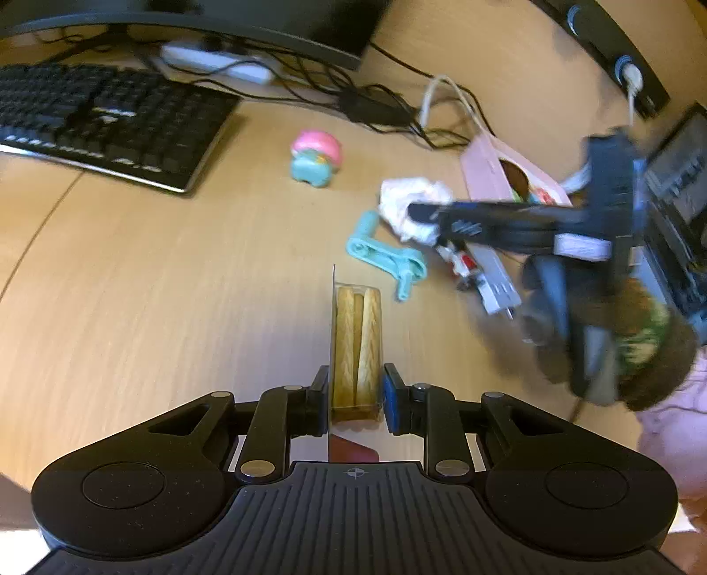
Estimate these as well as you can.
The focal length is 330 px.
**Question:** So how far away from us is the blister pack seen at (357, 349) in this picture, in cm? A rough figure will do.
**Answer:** 14 cm.

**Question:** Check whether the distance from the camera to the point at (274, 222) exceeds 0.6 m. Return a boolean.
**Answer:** False

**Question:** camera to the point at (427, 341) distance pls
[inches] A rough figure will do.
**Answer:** 10 in.

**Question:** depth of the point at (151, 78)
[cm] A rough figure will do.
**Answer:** 22 cm.

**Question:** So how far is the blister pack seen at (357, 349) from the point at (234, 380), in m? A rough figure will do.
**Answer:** 0.09 m.

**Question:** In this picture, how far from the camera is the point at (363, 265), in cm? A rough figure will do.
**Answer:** 27 cm.

